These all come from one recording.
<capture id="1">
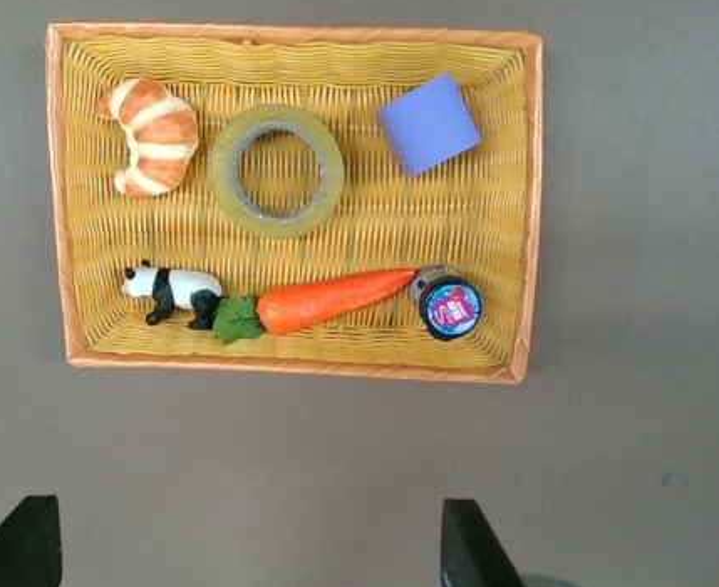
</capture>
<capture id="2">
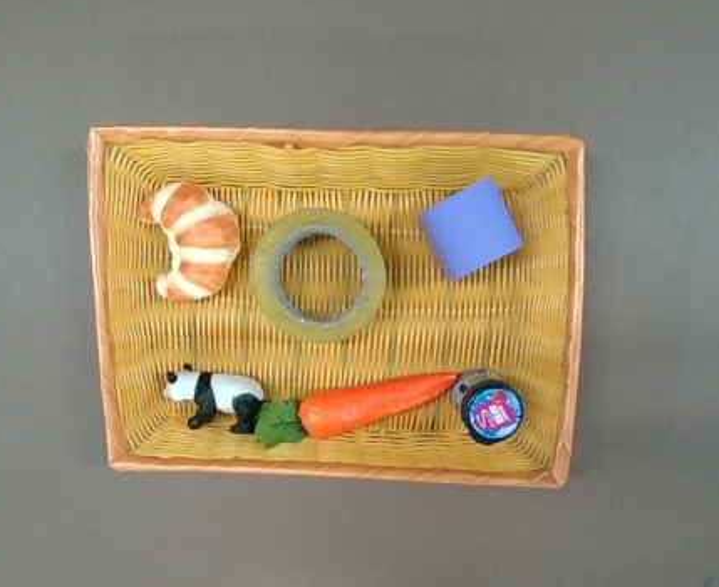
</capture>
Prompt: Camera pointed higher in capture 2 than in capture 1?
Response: yes

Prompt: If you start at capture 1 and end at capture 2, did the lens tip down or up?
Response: up

